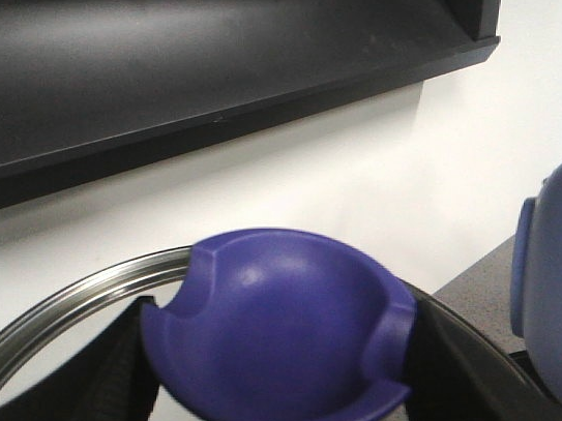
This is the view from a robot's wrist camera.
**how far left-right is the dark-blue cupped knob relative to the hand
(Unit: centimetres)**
Left: 0.1 centimetres

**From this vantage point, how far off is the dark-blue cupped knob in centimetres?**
11.0 centimetres

